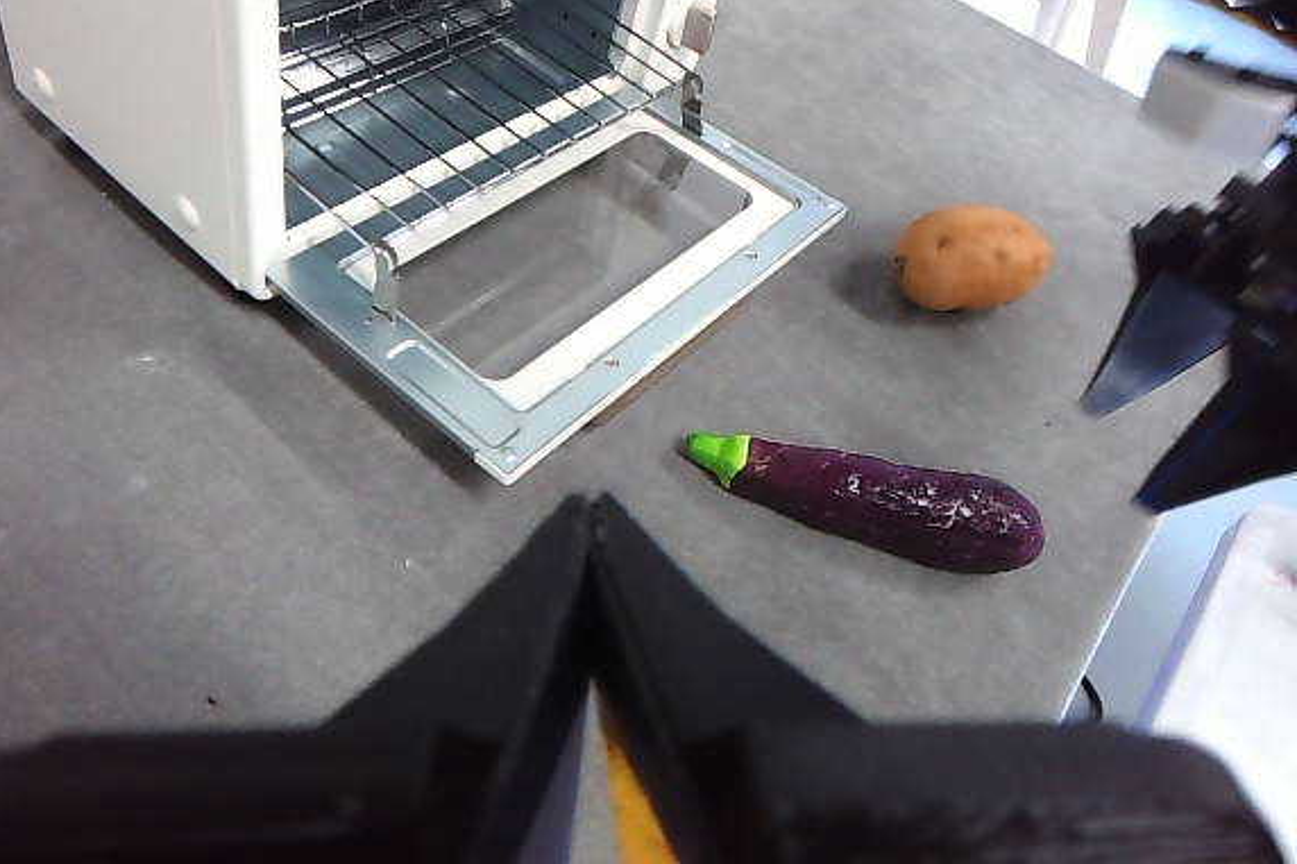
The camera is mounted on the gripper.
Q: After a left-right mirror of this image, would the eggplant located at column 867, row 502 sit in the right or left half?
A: left
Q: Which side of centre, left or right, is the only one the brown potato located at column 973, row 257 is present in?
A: right
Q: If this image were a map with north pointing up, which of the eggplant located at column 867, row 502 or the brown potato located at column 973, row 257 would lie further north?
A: the brown potato
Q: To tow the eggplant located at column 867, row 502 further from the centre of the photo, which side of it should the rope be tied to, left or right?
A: right
